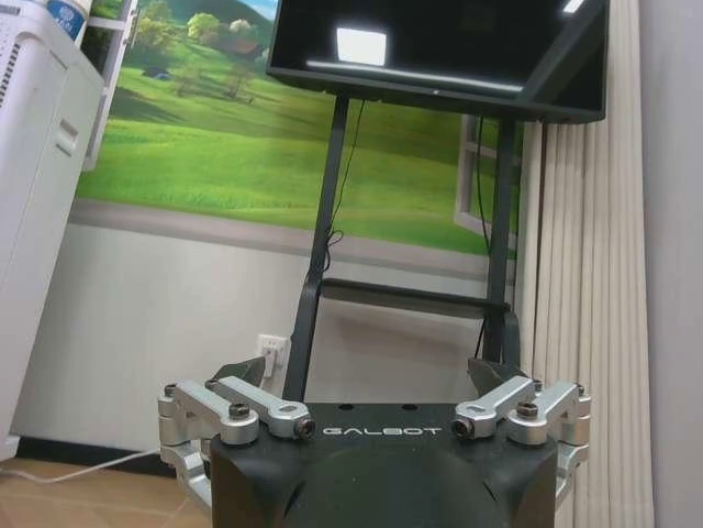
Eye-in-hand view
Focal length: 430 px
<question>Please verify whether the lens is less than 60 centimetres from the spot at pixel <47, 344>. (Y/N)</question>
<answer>N</answer>
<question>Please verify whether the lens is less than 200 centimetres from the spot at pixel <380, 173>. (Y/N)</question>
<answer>Y</answer>
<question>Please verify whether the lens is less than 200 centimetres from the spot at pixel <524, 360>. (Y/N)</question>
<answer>Y</answer>
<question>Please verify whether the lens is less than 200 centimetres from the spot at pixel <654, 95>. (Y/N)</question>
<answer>Y</answer>
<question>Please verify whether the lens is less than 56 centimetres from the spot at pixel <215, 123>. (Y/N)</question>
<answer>N</answer>
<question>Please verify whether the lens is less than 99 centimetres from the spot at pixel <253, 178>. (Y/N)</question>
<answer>N</answer>
